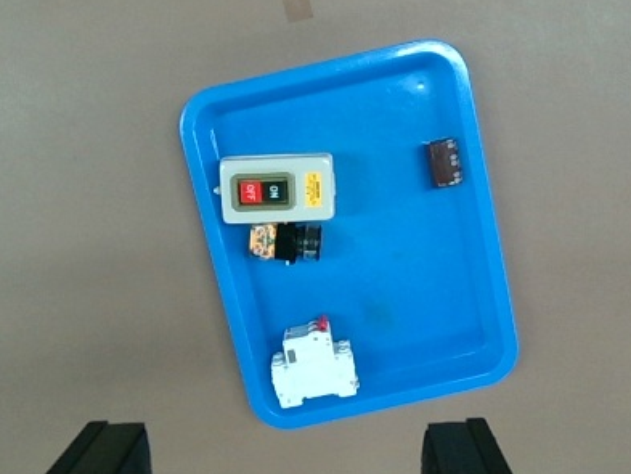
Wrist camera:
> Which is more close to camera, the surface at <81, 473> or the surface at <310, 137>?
the surface at <81, 473>
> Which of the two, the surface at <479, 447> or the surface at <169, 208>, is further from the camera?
the surface at <169, 208>
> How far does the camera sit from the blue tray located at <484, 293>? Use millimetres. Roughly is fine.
about 604 mm
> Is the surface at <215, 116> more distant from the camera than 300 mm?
yes
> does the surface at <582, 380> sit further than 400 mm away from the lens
yes
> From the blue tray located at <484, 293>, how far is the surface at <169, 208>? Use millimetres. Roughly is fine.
about 315 mm
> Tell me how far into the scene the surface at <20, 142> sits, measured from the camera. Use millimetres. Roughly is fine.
about 587 mm
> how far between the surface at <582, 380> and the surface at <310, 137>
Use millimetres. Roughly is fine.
about 370 mm
